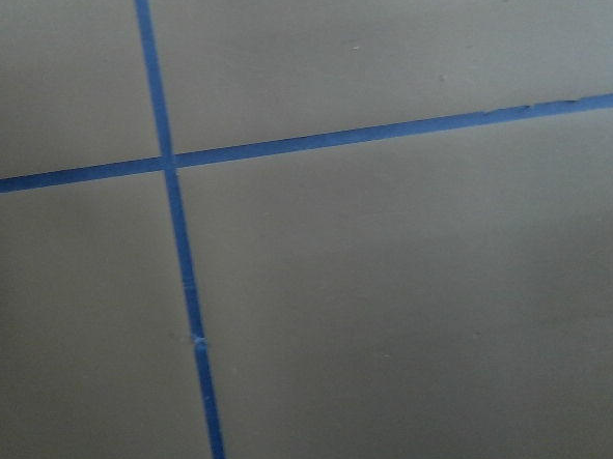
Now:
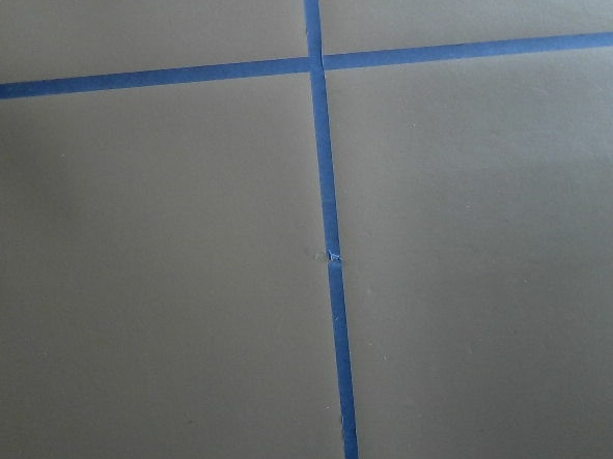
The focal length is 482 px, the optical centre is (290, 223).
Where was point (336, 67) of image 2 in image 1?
[187, 165]
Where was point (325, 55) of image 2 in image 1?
[175, 154]
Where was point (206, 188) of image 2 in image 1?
[74, 282]
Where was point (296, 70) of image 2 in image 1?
[150, 170]
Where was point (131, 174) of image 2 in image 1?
[3, 273]
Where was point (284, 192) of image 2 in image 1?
[147, 282]
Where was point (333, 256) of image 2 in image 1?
[198, 339]
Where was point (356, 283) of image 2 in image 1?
[221, 364]
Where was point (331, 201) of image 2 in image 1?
[192, 288]
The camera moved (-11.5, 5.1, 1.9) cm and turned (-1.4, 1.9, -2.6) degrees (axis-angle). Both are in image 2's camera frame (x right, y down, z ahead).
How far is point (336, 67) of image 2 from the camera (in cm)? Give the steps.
In image 1: (187, 165)
Lens distortion: small
Without the rotation = (187, 165) rotated by (1.4, -1.9, 2.6) degrees = (173, 147)
Shift in x = 173 - 336 = -163 px
Pixels from centre = 173 - 290 = -117 px
Depth = (focal length * move right - pixels from centre * move ahead) / shift = (482 * (-11.5) - (-117) * 1.9) / (-163) = (-5543 - (-222.3)) / (-163) = -5320.7 / (-163) = 32.6 cm
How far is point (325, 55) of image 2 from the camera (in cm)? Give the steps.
In image 1: (175, 154)
Lens distortion: small
Without the rotation = (175, 154) rotated by (1.4, -1.9, 2.6) degrees = (161, 136)
Shift in x = 161 - 325 = -164 px
Pixels from centre = 161 - 290 = -129 px
Depth = (focal length * move right - pixels from centre * move ahead) / shift = (482 * (-11.5) - (-129) * 1.9) / (-164) = (-5543 - (-245.1)) / (-164) = -5297.9 / (-164) = 32.3 cm
